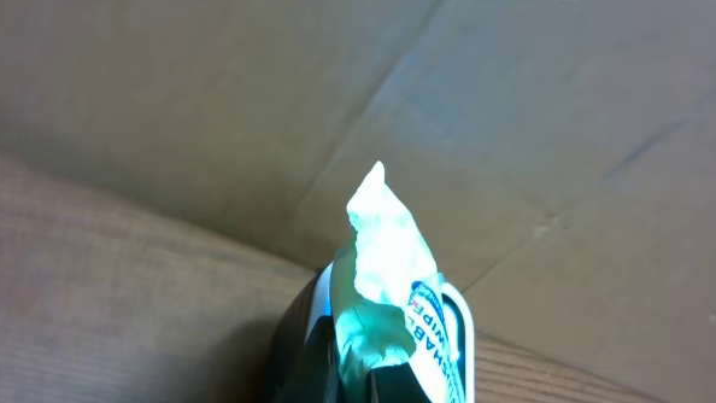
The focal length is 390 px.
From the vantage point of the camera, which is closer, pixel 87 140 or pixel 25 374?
pixel 25 374

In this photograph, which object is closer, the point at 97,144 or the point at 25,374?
the point at 25,374

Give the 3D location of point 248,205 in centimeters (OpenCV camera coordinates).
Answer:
(-7.1, 0.3, 25.3)

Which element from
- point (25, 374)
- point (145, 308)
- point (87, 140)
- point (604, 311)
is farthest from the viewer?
point (604, 311)

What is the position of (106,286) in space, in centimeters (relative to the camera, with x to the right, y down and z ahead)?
(-13.0, 4.4, 20.2)

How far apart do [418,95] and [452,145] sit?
3.6cm

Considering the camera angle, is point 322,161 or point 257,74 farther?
point 322,161

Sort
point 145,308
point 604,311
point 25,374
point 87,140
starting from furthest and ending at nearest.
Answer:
point 604,311 > point 87,140 > point 145,308 > point 25,374

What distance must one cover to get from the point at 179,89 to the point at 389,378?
19.3 centimetres

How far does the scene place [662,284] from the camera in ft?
0.946

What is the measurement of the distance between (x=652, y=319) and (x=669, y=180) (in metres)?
0.149

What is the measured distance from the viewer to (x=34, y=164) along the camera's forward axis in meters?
0.223

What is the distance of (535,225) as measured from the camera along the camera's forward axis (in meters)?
0.255

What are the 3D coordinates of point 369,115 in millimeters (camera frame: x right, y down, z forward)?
(6, -46, 206)

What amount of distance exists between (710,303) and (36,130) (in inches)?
18.98

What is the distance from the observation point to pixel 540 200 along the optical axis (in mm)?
242

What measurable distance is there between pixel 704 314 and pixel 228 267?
36.4cm

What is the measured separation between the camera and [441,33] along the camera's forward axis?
0.176 metres

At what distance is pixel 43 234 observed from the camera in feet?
0.663

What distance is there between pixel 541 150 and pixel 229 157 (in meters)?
0.179

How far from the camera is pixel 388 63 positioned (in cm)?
18.7

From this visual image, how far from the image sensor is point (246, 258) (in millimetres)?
257

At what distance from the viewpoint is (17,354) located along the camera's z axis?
16.6cm
